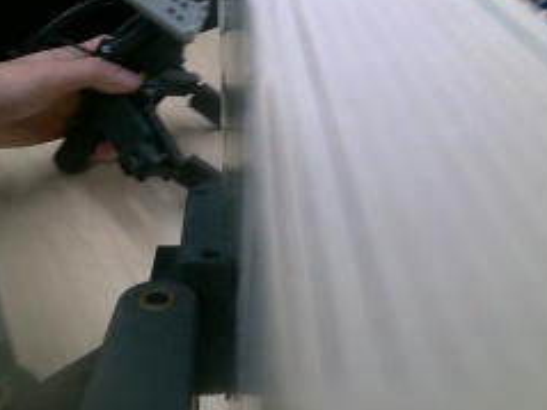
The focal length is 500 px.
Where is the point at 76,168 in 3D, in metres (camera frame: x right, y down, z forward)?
(-0.157, -0.029, 0.381)

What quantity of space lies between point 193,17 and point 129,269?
0.17 meters

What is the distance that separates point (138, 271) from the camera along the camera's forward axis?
311 millimetres

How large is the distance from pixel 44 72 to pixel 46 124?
0.06 metres

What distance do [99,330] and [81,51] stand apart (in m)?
0.18

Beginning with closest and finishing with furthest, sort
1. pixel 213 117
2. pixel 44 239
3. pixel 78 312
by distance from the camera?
pixel 78 312
pixel 44 239
pixel 213 117

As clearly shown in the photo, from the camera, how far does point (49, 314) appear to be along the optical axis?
0.29 metres

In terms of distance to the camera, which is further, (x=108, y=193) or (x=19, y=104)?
(x=108, y=193)

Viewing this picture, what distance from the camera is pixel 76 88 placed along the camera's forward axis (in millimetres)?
303

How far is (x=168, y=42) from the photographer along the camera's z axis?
0.31m

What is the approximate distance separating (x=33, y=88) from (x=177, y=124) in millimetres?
153

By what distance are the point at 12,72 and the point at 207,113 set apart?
0.16 meters

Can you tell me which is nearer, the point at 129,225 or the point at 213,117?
the point at 129,225

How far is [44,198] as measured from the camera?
14.53 inches

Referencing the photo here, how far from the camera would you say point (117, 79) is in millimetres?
302

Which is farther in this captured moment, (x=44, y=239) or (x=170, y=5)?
(x=44, y=239)

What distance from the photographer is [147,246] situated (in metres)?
0.33

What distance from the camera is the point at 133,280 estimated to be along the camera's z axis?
306mm

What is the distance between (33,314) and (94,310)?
39 millimetres

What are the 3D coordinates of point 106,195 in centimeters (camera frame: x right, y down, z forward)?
(-12.7, -0.7, 36.9)

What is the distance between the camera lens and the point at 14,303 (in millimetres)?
297

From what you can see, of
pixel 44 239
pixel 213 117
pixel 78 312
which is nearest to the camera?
pixel 78 312

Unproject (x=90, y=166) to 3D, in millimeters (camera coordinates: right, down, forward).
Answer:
(-150, -32, 394)
